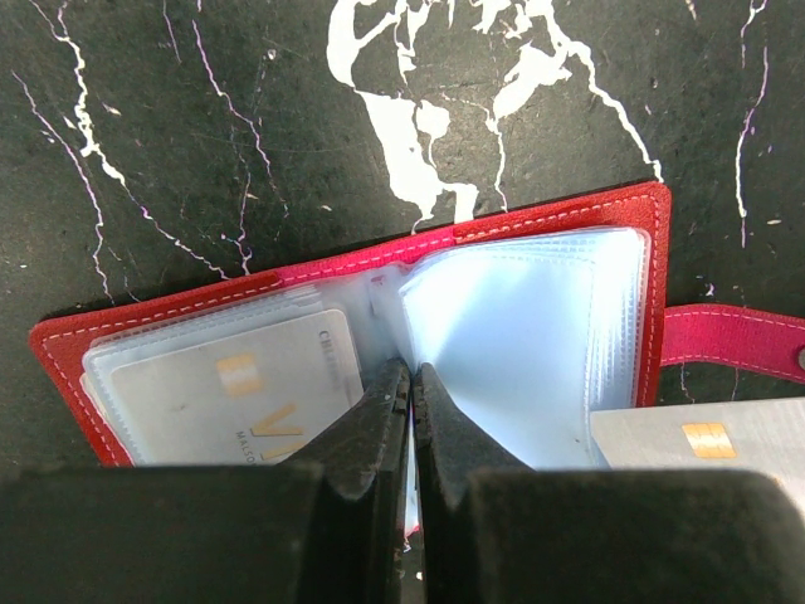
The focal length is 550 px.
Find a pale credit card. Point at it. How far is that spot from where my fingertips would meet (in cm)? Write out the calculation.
Where the fingertips would meet: at (409, 372), depth ≈ 14.9 cm
Pale credit card: at (233, 399), depth ≈ 13.4 cm
Forward = object depth − fingertip depth = 13.4 − 14.9 = -1.5 cm
Right of the fingertips ≈ -4.3 cm
Down from the fingertips ≈ 0.5 cm
Straight-line distance = √(forward² + right² + down²) = √((-1.5)² + (-4.3)² + 0.5²) = 4.6 cm
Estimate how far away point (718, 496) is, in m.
0.032
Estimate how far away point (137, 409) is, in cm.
13.0
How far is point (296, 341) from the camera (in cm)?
13.1
